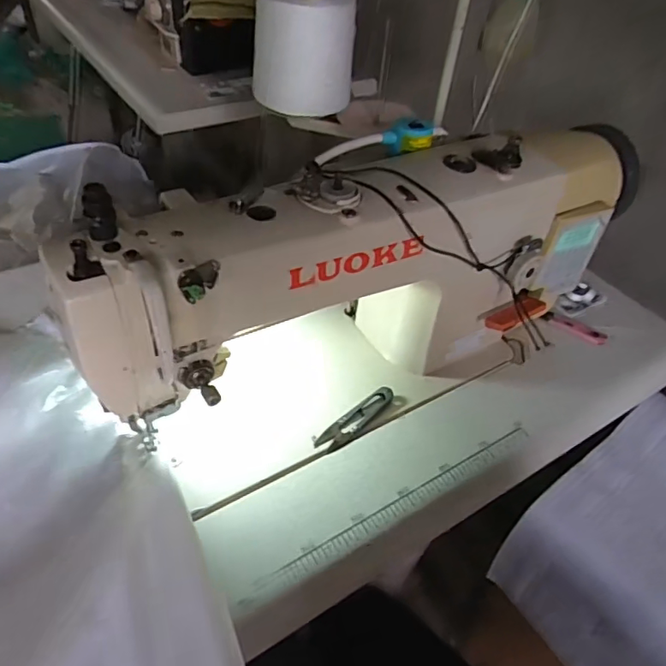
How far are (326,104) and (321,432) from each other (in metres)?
0.570

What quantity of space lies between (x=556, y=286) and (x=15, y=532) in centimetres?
58.0

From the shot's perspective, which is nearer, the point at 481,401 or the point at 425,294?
the point at 425,294

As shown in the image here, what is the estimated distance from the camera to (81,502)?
0.444 m

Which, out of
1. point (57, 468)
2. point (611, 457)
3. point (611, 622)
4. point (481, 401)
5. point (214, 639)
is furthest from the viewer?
point (611, 457)

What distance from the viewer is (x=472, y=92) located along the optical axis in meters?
0.805

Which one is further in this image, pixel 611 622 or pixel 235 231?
pixel 611 622

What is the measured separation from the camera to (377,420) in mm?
552

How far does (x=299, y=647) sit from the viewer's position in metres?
0.657

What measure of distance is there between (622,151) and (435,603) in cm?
95.9

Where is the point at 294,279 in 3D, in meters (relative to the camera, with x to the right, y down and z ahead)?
(-0.029, -0.040, 0.407)

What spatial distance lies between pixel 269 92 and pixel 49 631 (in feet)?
2.523

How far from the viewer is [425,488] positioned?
505 millimetres

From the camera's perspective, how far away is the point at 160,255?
1.165 feet

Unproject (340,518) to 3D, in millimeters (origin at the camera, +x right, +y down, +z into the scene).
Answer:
(6, 160, 475)

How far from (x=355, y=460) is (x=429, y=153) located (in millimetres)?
301

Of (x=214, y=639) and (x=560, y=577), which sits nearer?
(x=214, y=639)

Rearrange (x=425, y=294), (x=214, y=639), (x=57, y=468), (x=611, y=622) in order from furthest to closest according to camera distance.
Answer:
(x=611, y=622) → (x=425, y=294) → (x=57, y=468) → (x=214, y=639)

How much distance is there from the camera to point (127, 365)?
374 millimetres

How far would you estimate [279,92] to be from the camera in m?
0.855

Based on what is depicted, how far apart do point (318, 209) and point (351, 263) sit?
48mm

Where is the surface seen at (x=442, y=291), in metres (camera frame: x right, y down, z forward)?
(0.105, -0.040, 0.529)

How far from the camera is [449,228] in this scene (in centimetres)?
46.7
